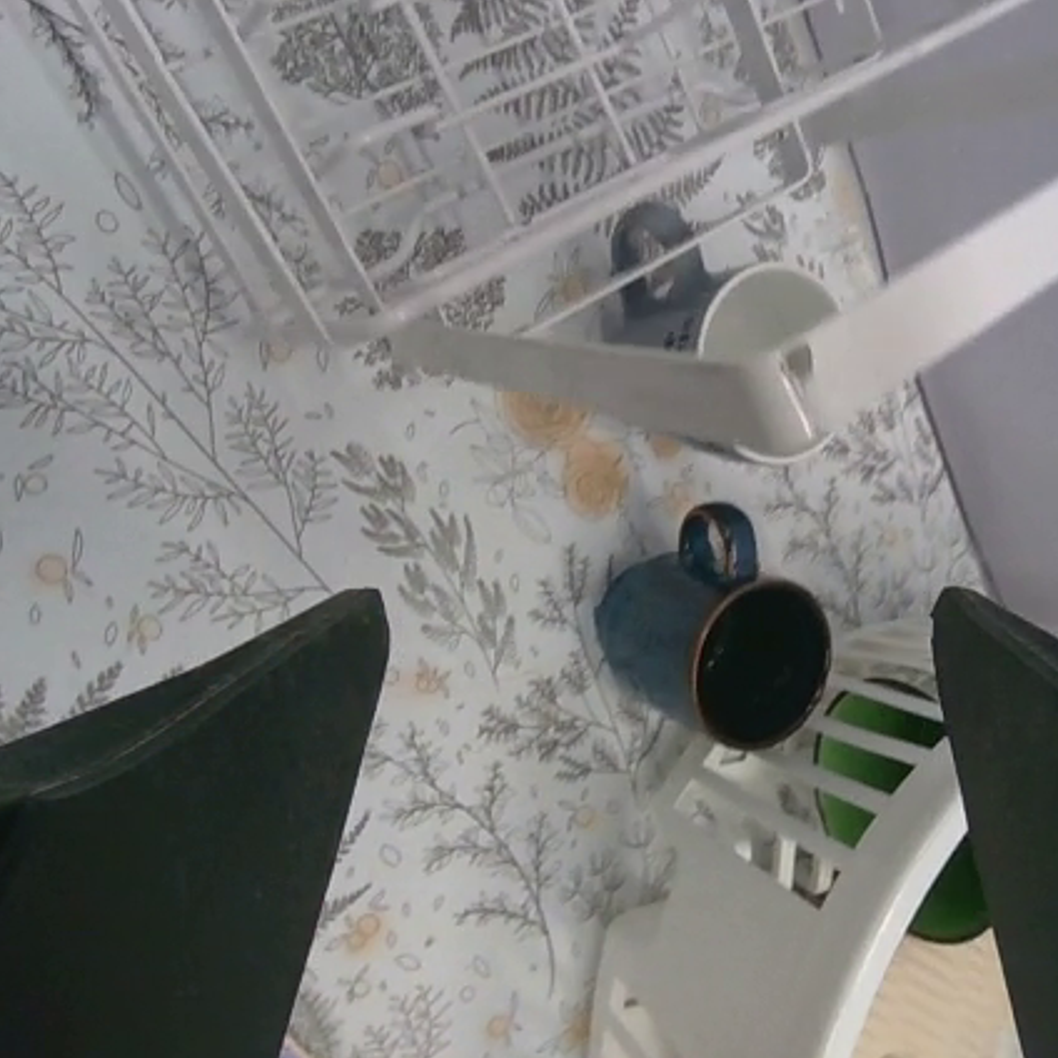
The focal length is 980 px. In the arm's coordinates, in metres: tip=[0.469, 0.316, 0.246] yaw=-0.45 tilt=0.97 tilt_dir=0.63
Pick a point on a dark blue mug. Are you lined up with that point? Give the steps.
Dark blue mug: pixel (754, 627)
Spot straight below the gripper: (290, 504)
Error right in the image ≈ 0.159 m
Error up in the image ≈ -0.051 m
Image right, in the arm's axes = (cos(yaw), sin(yaw)) = (cos(-0.45), sin(-0.45)) = (0.900, -0.435)
Image up, in the arm's axes = (-sin(yaw), cos(yaw)) = (0.435, 0.900)
Move = error right × image right + error up × image up = 0.159 × (0.900, -0.435) + (-0.051) × (0.435, 0.900) = (0.121, -0.115) m
Target = tip + move = (0.469, 0.316) + (0.121, -0.115) = (0.590, 0.201) m
Length of the move = √(0.121² + (-0.115)²) = 0.167 m
Lined up (within 0.02 m)? 0.167 ≥ 0.02, so no
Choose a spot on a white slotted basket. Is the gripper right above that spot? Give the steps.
White slotted basket: pixel (310, 103)
Spot straight below the gripper: (290, 504)
Error right in the image ≈ 0.007 m
Error up in the image ≈ 0.135 m
Image right, in the arm's axes = (cos(yaw), sin(yaw)) = (cos(-0.45), sin(-0.45)) = (0.900, -0.435)
Image up, in the arm's axes = (-sin(yaw), cos(yaw)) = (0.435, 0.900)
Move = error right × image right + error up × image up = 0.007 × (0.900, -0.435) + 0.135 × (0.435, 0.900) = (0.065, 0.118) m
Target = tip + move = (0.469, 0.316) + (0.065, 0.118) = (0.534, 0.434) m
Length of the move = √(0.065² + 0.118²) = 0.135 m
Lined up (within 0.02 m)? 0.135 ≥ 0.02, so no
